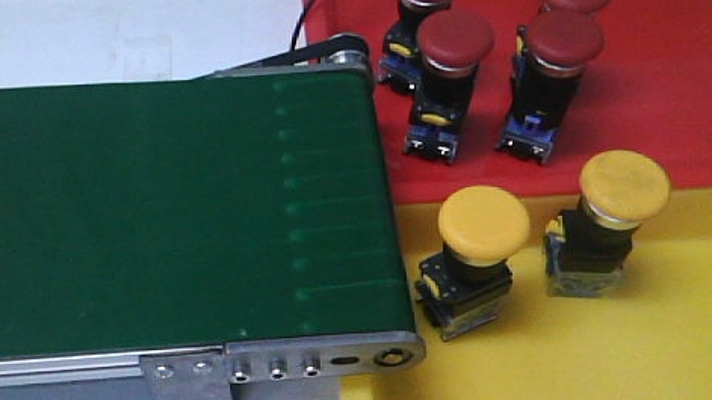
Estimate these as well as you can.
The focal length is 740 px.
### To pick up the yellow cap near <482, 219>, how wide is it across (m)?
0.036 meters

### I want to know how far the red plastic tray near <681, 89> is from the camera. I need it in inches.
17.9 inches

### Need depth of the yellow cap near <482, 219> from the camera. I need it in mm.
311 millimeters

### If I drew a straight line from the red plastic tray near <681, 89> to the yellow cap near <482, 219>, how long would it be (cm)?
23.4 centimeters

